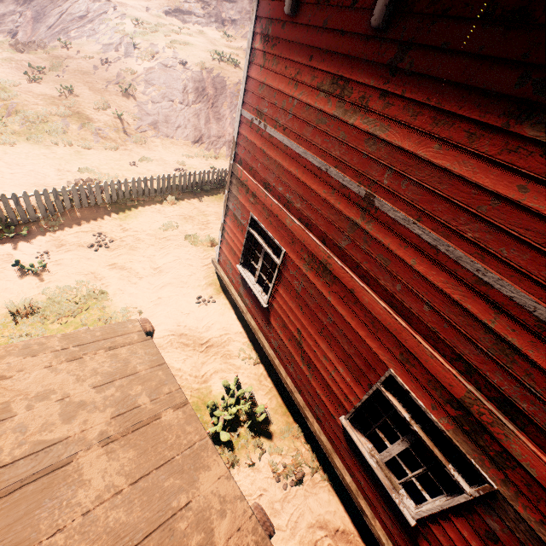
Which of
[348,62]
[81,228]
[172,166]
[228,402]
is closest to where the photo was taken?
[348,62]

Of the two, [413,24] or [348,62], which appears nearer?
[413,24]

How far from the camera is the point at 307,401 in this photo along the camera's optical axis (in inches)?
208

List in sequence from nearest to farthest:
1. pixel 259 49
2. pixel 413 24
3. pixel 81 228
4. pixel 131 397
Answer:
1. pixel 131 397
2. pixel 413 24
3. pixel 259 49
4. pixel 81 228

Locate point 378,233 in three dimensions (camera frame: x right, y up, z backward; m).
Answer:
(1.31, 0.49, -3.39)

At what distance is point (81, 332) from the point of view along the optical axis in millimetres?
2396

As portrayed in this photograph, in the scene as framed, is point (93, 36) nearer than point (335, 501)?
No

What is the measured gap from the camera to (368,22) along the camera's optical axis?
306 centimetres

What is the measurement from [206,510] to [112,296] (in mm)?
6916

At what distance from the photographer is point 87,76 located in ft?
53.5

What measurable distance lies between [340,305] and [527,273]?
2.21 m

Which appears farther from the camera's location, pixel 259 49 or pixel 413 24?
pixel 259 49

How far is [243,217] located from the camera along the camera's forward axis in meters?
6.27

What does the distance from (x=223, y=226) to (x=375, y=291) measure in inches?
189

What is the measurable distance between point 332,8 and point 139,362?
4.65m

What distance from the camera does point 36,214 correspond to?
8844 millimetres

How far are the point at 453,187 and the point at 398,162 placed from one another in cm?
66

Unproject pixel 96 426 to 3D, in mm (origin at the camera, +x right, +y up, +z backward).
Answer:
(-1212, -1053, -1878)

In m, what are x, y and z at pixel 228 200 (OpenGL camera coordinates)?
(-1.11, 1.81, -6.79)

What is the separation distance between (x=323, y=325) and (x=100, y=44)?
1002 inches

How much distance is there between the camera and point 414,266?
307 centimetres

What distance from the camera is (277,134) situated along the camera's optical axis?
472 cm

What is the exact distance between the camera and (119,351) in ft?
7.86
